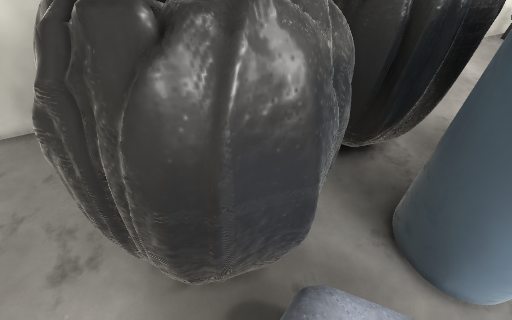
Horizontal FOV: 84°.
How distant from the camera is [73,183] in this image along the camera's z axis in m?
0.356

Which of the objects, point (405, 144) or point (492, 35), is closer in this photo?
point (405, 144)

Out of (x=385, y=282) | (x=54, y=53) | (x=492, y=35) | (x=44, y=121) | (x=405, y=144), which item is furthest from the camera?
(x=492, y=35)

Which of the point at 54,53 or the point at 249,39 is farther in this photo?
the point at 54,53

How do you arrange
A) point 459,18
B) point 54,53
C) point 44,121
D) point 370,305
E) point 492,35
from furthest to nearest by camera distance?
point 492,35
point 459,18
point 370,305
point 44,121
point 54,53

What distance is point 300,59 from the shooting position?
0.870 feet

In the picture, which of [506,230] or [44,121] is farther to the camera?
[506,230]

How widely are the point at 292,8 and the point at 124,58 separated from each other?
0.156m

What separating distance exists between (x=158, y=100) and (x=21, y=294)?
0.605 m

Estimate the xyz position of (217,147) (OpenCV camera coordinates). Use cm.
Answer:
(-3.5, -1.1, 26.0)

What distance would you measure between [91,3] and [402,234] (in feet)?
2.405

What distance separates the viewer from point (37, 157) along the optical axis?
0.815 meters

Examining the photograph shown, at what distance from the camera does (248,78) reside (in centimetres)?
24.7

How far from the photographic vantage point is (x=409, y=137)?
39.75 inches

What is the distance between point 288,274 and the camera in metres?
0.643

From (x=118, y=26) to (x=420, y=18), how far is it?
56.6 centimetres

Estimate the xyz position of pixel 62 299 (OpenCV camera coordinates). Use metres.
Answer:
(-0.388, 0.280, 0.573)

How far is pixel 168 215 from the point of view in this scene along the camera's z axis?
30.3 centimetres

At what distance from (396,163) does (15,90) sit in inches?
44.63

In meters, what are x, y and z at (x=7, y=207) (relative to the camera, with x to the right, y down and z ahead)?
(-0.610, 0.117, 0.701)

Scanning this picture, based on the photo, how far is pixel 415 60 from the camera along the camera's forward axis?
604 mm

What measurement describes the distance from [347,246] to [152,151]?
589 millimetres

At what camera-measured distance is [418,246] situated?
636 millimetres
